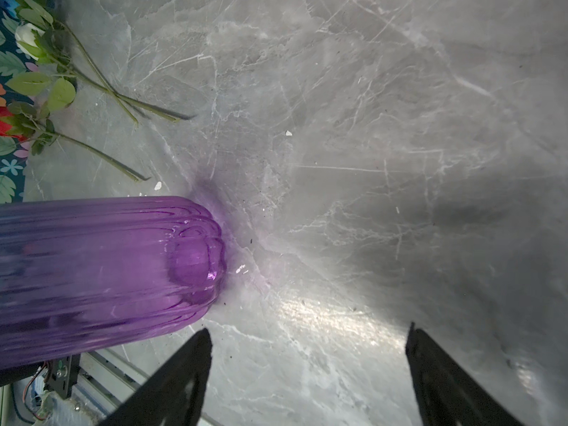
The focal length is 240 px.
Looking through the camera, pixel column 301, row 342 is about 17 centimetres away.
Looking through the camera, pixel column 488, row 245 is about 12 centimetres away.
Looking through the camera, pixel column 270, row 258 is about 19 centimetres away.
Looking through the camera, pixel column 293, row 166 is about 18 centimetres away.
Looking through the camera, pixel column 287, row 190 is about 19 centimetres away.
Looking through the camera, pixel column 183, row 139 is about 26 centimetres away.
